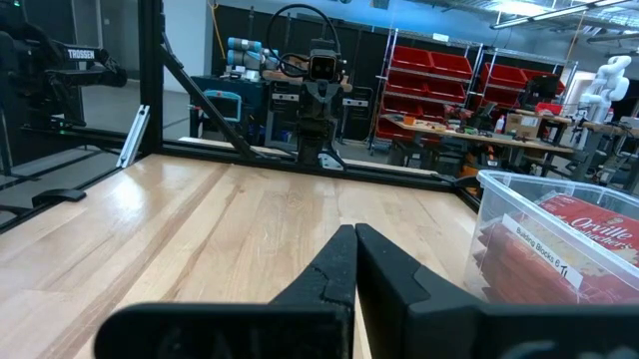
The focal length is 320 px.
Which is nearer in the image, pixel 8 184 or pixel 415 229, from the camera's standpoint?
pixel 415 229

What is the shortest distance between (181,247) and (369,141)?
345.4 cm

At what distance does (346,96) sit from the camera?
58.6 cm

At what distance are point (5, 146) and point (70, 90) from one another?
92.26 inches

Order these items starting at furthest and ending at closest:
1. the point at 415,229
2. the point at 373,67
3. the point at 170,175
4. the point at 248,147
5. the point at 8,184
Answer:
the point at 373,67
the point at 8,184
the point at 248,147
the point at 170,175
the point at 415,229

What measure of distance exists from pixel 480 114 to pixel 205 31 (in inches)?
146.26

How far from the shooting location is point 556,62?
431.5cm

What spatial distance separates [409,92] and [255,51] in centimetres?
183.4

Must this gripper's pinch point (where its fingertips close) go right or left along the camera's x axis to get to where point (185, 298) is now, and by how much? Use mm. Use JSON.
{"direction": "left", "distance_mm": 147}

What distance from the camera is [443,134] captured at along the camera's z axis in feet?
9.63

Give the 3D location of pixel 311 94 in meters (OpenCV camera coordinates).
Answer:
(-0.017, -0.147, 0.548)

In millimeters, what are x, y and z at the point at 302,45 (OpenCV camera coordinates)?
(-258, -1830, 4350)

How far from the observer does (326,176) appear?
0.75 metres

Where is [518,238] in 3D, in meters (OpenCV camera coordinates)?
(0.200, 0.059, 0.324)

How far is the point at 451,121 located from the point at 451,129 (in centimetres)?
20.5

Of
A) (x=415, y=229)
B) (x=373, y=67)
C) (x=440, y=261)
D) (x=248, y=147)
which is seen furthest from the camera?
(x=373, y=67)

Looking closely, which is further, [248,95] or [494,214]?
[248,95]

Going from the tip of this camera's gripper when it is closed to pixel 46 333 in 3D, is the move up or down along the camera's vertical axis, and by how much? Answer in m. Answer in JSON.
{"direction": "down", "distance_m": 0.107}

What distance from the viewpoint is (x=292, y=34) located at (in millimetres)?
4326

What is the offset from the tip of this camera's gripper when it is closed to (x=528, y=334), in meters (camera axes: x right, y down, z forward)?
(0.012, -0.002, -0.074)

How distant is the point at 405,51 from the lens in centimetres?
374.9

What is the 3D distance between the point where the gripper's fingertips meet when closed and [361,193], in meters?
0.57

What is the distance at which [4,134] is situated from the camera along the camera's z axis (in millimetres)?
2197

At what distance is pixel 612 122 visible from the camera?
2930 mm

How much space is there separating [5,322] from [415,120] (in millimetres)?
3420

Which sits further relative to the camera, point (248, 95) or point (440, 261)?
point (248, 95)

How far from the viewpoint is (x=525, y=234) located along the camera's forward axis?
0.31 m
